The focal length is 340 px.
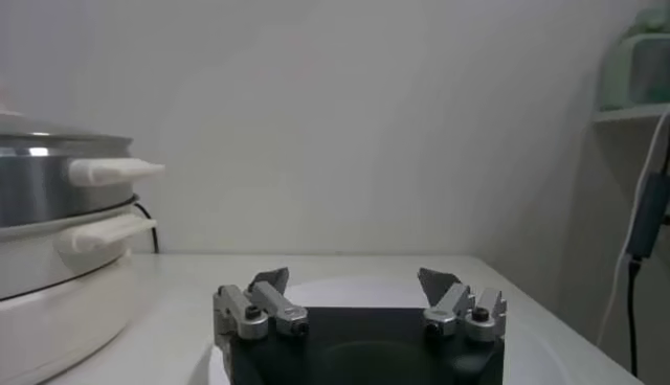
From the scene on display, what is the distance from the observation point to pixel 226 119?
0.643m

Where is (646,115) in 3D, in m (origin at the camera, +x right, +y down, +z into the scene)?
(0.514, -0.131, 0.568)

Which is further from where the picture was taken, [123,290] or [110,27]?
[110,27]

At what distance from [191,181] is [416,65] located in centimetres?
48.1

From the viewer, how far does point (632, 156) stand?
2.247ft

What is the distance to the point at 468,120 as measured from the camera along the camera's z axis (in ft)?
2.170

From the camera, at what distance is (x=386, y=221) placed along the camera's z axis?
2.255ft

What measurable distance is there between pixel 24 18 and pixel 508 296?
3.099ft

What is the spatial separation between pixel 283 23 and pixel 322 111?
0.171 meters

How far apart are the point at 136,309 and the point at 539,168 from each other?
739 millimetres

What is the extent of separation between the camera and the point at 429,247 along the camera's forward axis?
0.700 m

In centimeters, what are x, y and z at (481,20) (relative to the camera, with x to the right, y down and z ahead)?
(26.3, -32.1, 62.9)

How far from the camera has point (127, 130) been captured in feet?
2.108

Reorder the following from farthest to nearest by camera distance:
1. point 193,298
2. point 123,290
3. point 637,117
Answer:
point 637,117 → point 193,298 → point 123,290

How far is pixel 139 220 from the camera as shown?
37.5 centimetres

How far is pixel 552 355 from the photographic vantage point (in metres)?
0.311

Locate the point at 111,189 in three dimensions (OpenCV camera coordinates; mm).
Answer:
(-234, -4, 350)

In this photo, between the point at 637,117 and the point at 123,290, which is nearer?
the point at 123,290

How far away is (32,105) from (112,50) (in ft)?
0.608

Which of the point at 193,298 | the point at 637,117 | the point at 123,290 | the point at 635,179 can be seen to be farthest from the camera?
the point at 635,179

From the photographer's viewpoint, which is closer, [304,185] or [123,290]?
[123,290]

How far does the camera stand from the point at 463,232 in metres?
0.698

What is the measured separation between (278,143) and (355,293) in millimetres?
326
